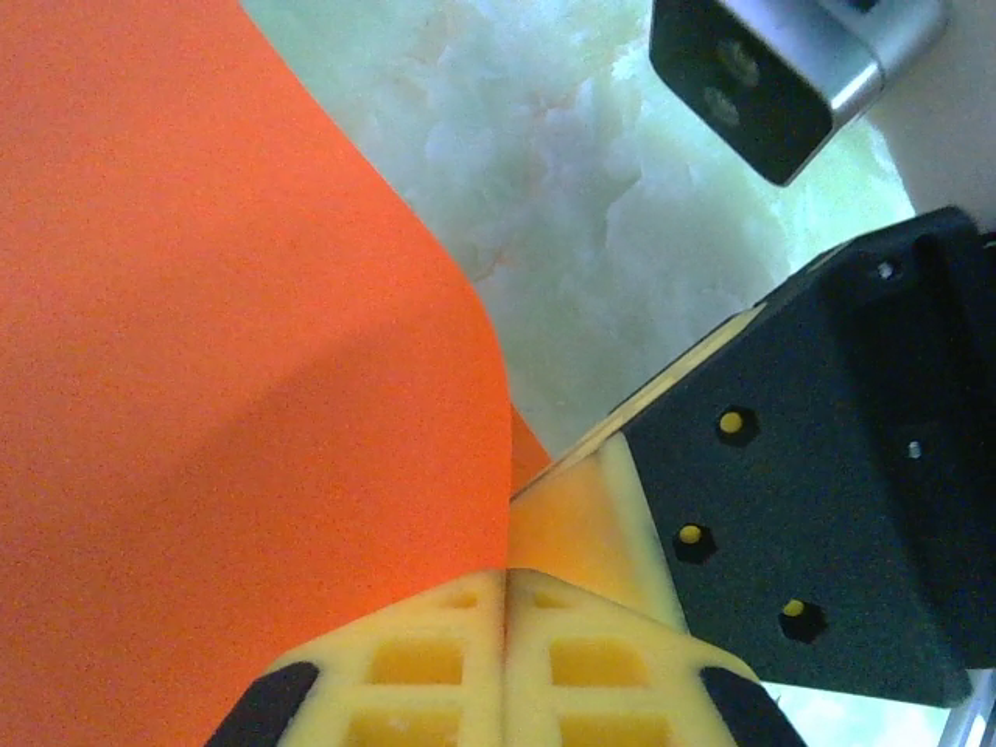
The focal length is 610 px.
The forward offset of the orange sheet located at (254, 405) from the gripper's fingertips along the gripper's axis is 22 mm.
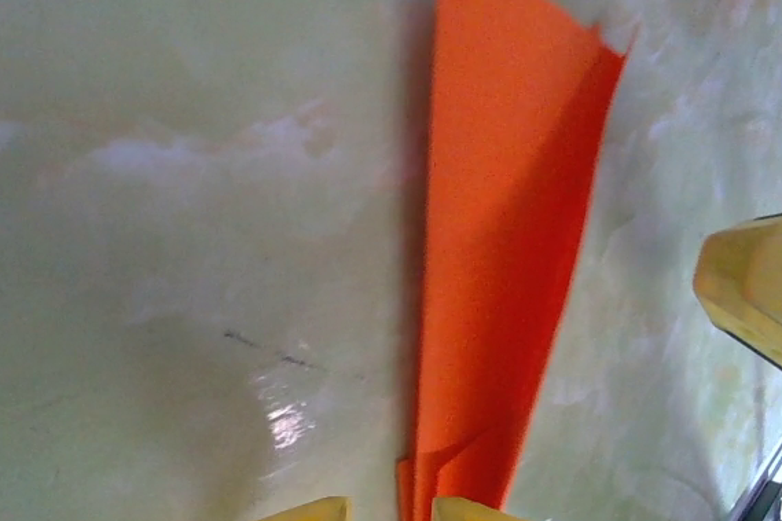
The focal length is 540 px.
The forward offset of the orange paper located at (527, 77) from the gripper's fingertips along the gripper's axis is 77 mm.
